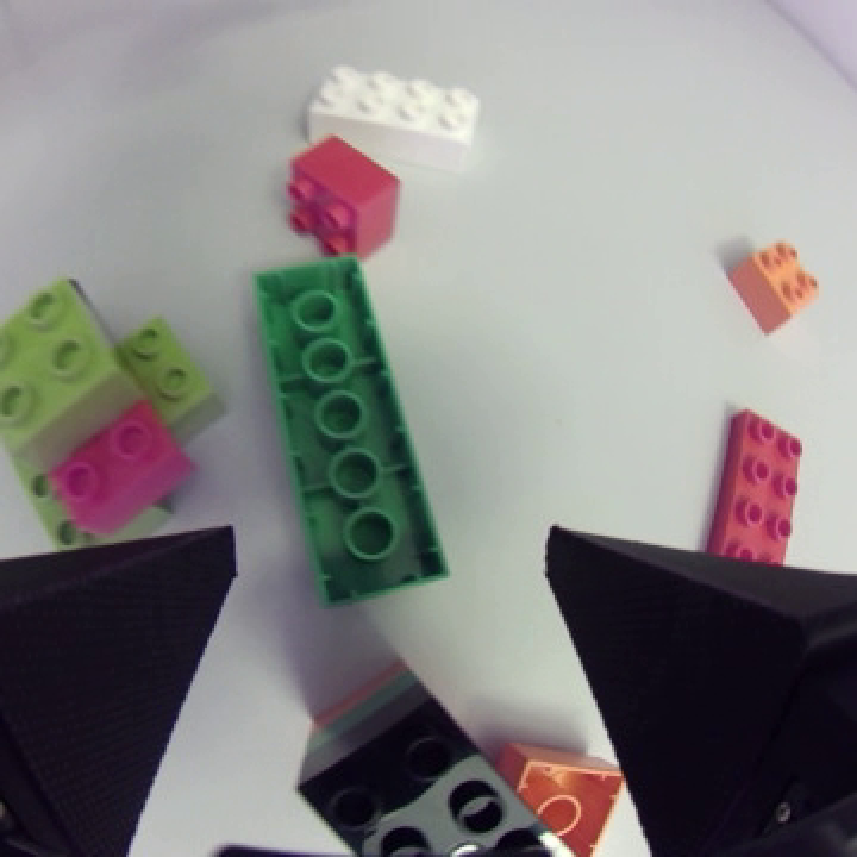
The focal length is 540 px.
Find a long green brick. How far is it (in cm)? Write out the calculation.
Location: (367, 524)
Endpoints: (284, 443), (401, 411)
Size in pixels = sqrt((401 - 284)^2 + (443 - 411)^2) = 121 px
Physical size ≈ 3.2 cm
Distance = focal length * physical size / size in pixels = 540 * 3.2 / 121 = 14.3 cm
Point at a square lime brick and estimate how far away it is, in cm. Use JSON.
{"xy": [163, 367], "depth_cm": 14.2}
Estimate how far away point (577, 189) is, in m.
0.207
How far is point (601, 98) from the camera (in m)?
0.236
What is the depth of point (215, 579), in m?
0.102
